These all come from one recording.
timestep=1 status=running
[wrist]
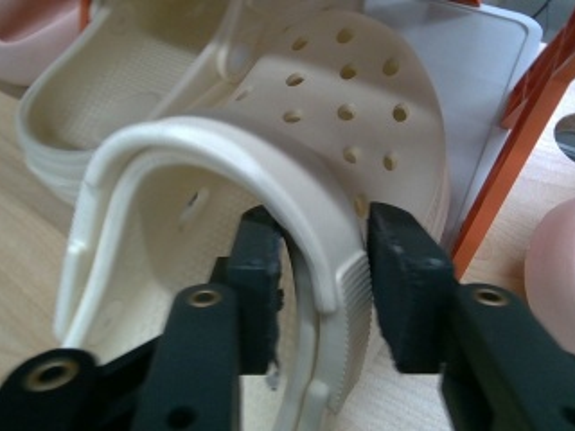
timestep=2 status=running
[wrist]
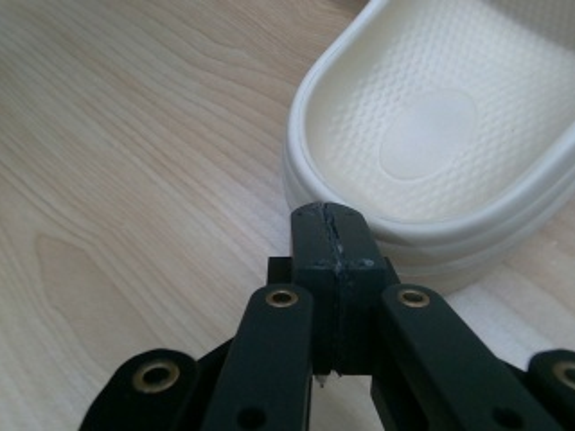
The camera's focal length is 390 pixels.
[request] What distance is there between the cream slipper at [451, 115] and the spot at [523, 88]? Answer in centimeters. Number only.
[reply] 3.2
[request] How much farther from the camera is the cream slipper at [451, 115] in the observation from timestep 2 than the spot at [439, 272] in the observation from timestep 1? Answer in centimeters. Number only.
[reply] 8.9
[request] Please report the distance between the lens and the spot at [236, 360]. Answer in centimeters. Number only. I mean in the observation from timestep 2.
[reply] 5.7
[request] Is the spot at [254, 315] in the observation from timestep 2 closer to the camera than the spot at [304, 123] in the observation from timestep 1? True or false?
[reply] true
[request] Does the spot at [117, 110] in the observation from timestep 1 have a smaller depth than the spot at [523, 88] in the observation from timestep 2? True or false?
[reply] false
